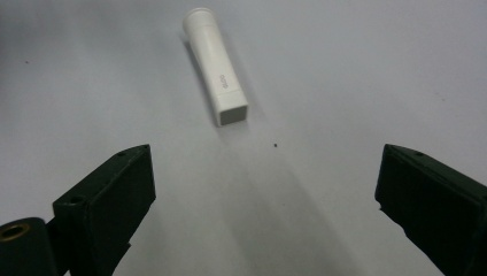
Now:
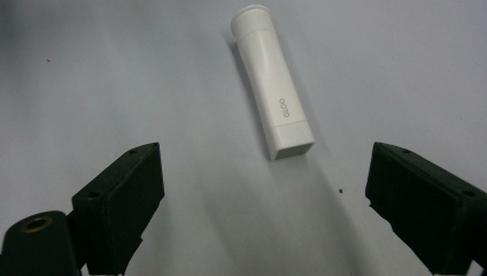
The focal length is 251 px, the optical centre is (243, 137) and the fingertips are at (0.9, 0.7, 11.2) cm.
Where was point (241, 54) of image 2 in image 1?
[192, 47]
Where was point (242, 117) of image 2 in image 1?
[195, 97]
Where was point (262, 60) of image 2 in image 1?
[206, 47]
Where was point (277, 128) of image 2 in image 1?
[218, 96]
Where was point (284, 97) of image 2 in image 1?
[223, 74]
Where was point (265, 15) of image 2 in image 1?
[209, 15]
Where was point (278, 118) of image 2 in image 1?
[219, 89]
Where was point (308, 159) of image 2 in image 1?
[249, 123]
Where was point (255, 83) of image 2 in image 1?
[202, 67]
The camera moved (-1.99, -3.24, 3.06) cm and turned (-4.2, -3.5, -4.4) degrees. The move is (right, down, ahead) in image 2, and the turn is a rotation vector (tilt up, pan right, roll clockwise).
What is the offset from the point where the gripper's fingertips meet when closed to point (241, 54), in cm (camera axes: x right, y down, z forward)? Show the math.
Match in image 1: (192, 47)
Lens distortion: small
Without the rotation = (192, 47) rotated by (4.2, 3.5, 4.4) degrees = (214, 23)
Shift in y = 23 - 54 = -31 px
Pixels from centre = 23 - 137 = -114 px
Depth = (focal length · move down - pixels from centre · move ahead) / shift = (251 · (-3.24) - (-114) · 3.06) / (-31) = (-813.24 - (-348.84)) / (-31) = -464.4 / (-31) = 15.0 cm
Right of the camera = (x - centre x) · depth / focal length = (241 - 243) · 15.0 / 251 = -0.1 cm
Down from the camera = (y - centre y) · depth / focal length = (54 - 137) · 15.0 / 251 = -5.0 cm
Offset = (right, down, depth) - fingertips = (-0.1, -5.0, 15.0) - (0.9, 0.7, 11.2) = (-1.0, -5.7, 3.8) cm
Would closing now pinch that exact spot? no
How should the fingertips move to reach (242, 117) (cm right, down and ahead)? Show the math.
Match in image 1: (195, 97)
Lens distortion: small
Without the rotation = (195, 97) rotated by (4.2, 3.5, 4.4) degrees = (214, 75)
Shift in y = 75 - 117 = -42 px
Pixels from centre = 75 - 137 = -62 px
Depth = (focal length · move down - pixels from centre · move ahead) / shift = (251 · (-3.24) - (-62) · 3.06) / (-42) = (-813.24 - (-189.72)) / (-42) = -623.52 / (-42) = 14.8 cm
Right of the camera = (x - centre x) · depth / focal length = (242 - 243) · 14.8 / 251 = -0.1 cm
Down from the camera = (y - centre y) · depth / focal length = (117 - 137) · 14.8 / 251 = -1.2 cm
Offset = (right, down, depth) - fingertips = (-0.1, -1.2, 14.8) - (0.9, 0.7, 11.2) = (-1.0, -1.9, 3.6) cm
Would closing now pinch that exact spot? no
